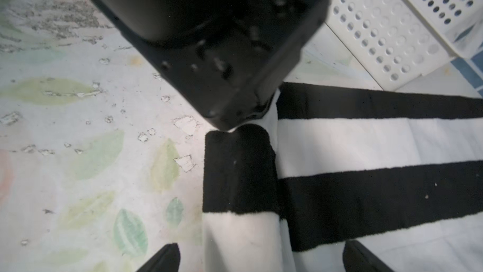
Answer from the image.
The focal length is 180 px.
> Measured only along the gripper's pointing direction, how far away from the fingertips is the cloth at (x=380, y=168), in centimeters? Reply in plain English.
The gripper's remaining advance to be level with the cloth at (x=380, y=168) is 11.4 centimeters.
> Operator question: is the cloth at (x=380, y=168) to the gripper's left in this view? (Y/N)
N
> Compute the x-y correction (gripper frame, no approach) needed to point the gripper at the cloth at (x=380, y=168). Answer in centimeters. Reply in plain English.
The sideways and vertical offset from the gripper's axis to the cloth at (x=380, y=168) is 14.4 centimeters to the right and 2.8 centimeters down.
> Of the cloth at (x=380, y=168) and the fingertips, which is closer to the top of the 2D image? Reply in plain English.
The cloth at (x=380, y=168) is nearer the top of the 2D image than the fingertips.
